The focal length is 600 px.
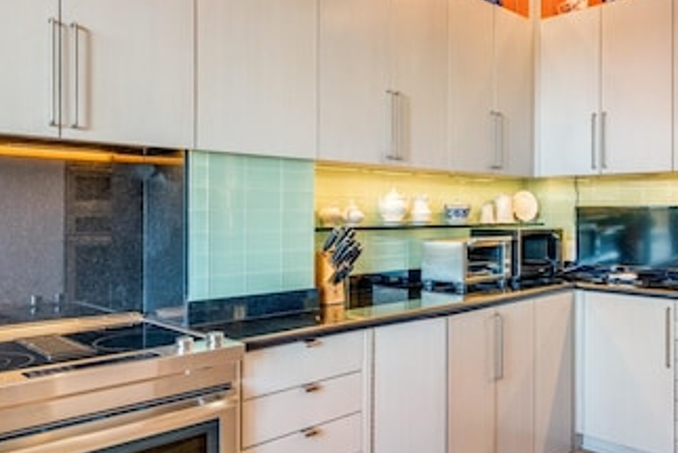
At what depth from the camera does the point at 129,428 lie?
1.57 metres

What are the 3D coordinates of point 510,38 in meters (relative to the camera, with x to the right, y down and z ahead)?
(1.00, -1.08, 3.37)

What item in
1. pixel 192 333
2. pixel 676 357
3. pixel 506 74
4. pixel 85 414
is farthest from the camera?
pixel 506 74

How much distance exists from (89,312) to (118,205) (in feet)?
1.25

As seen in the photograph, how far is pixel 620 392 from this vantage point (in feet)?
9.90

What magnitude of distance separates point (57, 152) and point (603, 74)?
2.75m

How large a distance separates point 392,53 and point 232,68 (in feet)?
2.80

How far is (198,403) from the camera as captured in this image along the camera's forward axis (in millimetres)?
1705

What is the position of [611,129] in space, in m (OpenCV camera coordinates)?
(1.53, -0.54, 3.23)

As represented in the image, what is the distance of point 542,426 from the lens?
295cm

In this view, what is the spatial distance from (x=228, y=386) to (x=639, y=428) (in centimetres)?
227

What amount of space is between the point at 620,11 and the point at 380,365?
241 cm

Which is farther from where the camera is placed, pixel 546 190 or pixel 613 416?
pixel 546 190

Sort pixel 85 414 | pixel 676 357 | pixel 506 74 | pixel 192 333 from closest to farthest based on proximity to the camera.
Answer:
pixel 85 414, pixel 192 333, pixel 676 357, pixel 506 74

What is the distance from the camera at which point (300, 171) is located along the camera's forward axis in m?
2.45

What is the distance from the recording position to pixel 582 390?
3173mm

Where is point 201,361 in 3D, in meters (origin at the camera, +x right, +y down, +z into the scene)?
(-0.37, 0.36, 1.69)

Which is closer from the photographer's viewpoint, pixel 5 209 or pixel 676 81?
pixel 5 209

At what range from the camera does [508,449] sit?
108 inches

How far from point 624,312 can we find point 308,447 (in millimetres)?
1879

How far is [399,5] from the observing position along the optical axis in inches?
107

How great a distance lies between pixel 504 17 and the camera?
10.9 feet

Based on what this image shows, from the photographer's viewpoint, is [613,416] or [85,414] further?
[613,416]
